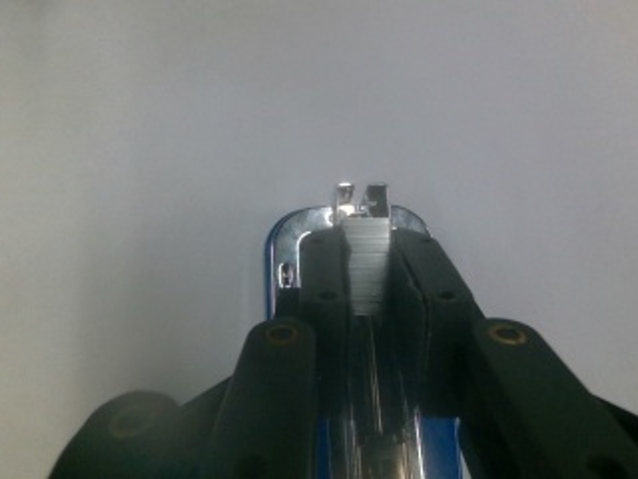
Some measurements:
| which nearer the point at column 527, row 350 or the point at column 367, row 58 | the point at column 527, row 350 |
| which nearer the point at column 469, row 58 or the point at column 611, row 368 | the point at column 611, row 368 |
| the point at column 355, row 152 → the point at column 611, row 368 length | 117 millimetres |
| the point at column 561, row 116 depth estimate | 176 millimetres |
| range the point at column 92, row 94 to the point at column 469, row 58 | 157 millimetres |
